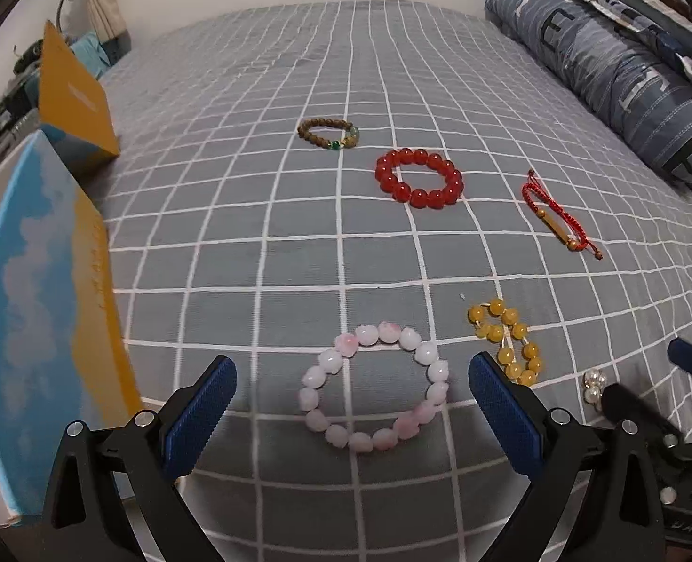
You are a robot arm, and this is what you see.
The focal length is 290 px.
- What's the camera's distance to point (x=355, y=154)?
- 238 mm
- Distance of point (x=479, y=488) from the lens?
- 108 mm
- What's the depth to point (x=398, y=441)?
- 125 mm
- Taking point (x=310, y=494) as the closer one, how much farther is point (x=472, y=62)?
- 342 mm
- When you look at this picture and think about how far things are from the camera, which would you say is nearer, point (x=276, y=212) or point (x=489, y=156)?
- Point (x=276, y=212)
